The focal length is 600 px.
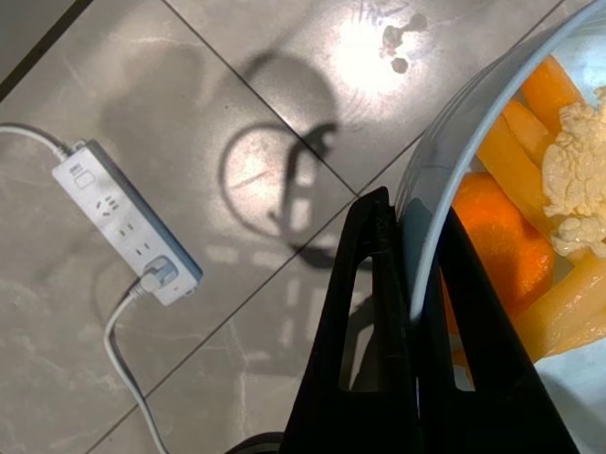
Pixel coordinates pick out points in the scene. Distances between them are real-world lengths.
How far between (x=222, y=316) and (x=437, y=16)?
46.0 centimetres

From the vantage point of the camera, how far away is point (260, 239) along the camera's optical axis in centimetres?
75.9

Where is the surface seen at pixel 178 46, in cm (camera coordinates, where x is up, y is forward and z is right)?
(20.6, 69.7, -14.1)

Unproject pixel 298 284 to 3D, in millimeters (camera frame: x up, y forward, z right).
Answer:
(-76, 776, -4)

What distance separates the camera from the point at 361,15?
0.684 meters

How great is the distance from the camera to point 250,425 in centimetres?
83.5

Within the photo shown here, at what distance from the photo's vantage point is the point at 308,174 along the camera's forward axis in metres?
0.736

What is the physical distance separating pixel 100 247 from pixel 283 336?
10.18 inches

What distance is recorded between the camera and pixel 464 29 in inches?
27.11

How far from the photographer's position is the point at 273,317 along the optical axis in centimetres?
78.8

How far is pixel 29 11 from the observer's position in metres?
0.530

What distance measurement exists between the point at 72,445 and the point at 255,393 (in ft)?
0.875

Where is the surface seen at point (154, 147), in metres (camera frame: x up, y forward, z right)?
(0.095, 0.728, -0.176)

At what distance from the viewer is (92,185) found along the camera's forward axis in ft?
2.327

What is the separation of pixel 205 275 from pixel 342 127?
257 mm

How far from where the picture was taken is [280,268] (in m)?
0.770

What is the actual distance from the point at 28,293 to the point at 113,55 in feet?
1.051

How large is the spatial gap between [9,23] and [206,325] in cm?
42.4
